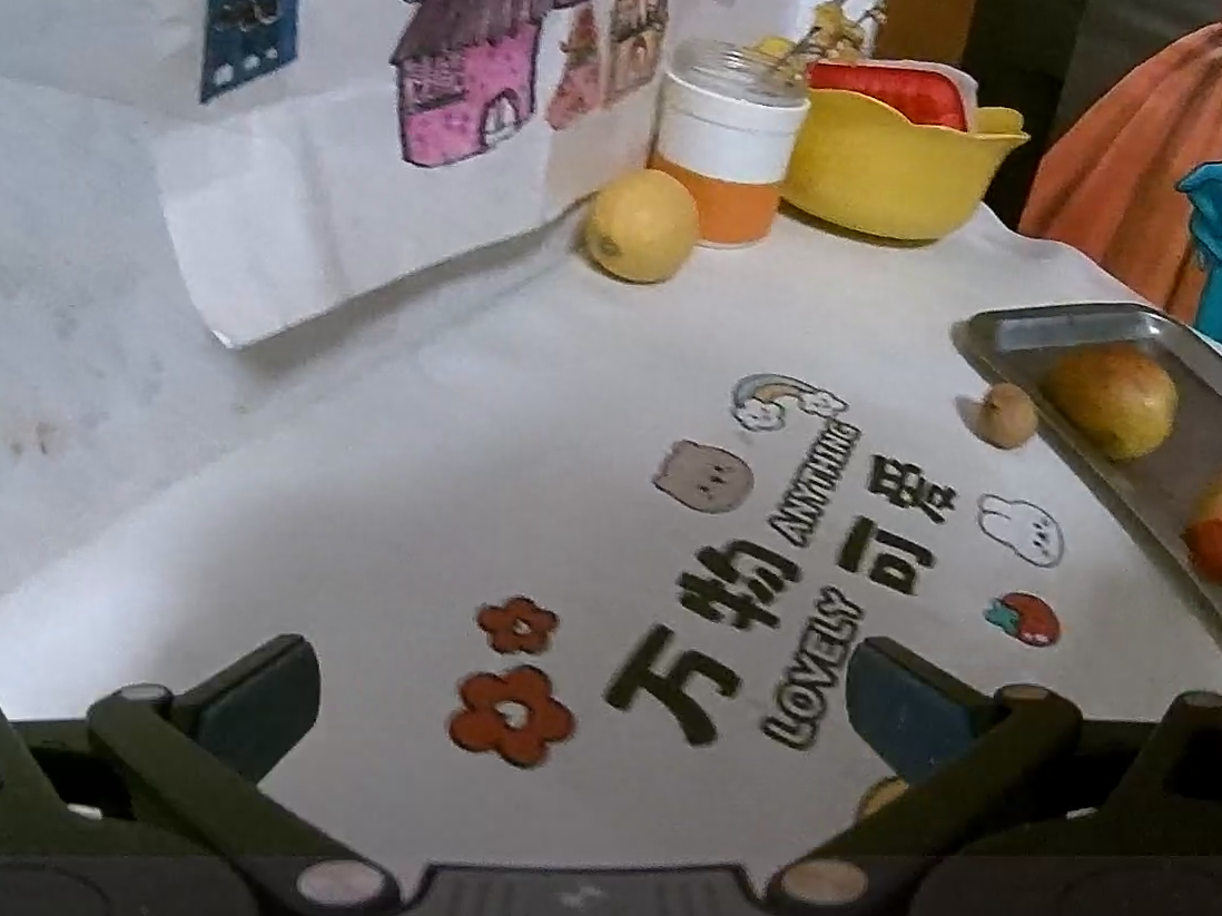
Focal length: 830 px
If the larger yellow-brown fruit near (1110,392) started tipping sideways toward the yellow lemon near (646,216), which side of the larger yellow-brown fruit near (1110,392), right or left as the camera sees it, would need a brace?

left

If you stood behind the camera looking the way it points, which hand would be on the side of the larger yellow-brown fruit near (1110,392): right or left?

right

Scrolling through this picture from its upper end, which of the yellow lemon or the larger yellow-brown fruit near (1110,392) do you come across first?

the yellow lemon

